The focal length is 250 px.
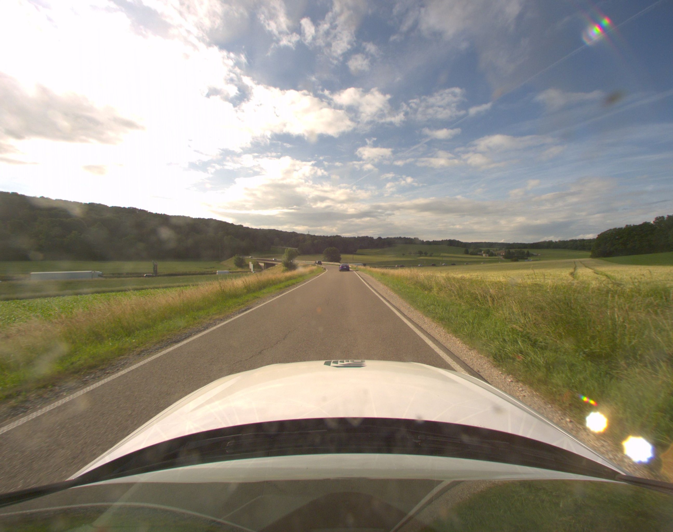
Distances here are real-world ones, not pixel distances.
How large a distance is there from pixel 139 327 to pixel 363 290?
10.5m

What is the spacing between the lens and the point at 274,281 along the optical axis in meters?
20.4

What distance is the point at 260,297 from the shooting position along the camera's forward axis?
12256 millimetres

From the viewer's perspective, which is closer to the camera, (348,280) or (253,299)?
(253,299)

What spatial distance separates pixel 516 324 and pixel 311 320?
197 inches

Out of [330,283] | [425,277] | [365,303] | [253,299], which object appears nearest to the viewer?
[365,303]

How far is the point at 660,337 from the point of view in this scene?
3.49 meters

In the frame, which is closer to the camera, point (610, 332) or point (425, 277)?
point (610, 332)

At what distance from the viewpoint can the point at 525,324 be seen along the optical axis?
5222mm

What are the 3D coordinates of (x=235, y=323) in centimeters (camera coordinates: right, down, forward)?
(-287, 157, 685)

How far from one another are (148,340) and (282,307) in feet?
14.6

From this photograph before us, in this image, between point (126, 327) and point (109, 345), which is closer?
point (109, 345)

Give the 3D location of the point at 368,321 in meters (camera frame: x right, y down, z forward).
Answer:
(0.71, 1.51, 6.68)

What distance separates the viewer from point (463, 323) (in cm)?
584

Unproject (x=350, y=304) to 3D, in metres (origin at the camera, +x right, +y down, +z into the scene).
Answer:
(0.37, 1.52, 9.78)

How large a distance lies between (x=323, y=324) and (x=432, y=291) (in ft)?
26.3

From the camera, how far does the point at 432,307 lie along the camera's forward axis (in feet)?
26.3

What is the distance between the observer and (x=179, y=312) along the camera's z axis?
8.29 m

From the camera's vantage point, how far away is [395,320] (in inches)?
268

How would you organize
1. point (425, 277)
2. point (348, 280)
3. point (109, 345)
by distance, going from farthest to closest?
point (348, 280)
point (425, 277)
point (109, 345)

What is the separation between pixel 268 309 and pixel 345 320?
346cm

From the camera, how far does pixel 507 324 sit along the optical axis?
5788 mm

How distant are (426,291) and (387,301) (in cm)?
478
